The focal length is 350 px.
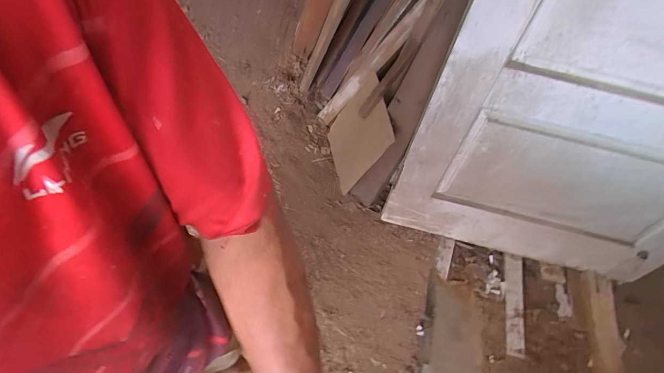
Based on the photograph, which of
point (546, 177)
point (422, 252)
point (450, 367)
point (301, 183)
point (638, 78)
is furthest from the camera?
point (301, 183)

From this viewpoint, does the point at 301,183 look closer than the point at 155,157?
No

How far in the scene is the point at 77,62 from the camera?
0.151 m

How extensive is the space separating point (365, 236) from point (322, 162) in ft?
1.203

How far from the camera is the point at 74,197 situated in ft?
0.567

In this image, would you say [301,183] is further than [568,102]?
Yes

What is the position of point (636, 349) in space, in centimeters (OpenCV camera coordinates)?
(102.4, 54.9, 117.5)

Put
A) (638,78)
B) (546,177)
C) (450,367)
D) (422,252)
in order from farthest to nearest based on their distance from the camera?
(422,252) → (546,177) → (638,78) → (450,367)

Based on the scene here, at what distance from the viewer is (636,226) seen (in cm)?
108.4

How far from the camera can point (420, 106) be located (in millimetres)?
1037

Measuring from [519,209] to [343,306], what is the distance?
2.221ft

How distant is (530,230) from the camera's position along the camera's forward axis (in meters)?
1.224

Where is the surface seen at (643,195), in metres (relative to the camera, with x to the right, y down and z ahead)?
(0.897, 0.027, 1.010)

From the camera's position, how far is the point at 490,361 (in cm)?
112.4

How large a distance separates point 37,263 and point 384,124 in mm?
1117

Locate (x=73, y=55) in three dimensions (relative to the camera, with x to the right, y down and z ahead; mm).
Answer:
(-108, -55, 148)

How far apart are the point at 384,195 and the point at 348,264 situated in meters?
0.317

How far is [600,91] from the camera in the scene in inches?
33.34

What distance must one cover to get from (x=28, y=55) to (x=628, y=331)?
165.8cm

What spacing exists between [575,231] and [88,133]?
137.8 centimetres

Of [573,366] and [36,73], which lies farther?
[573,366]

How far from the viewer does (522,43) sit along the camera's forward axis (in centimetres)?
82.1

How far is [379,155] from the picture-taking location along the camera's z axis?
1232 mm
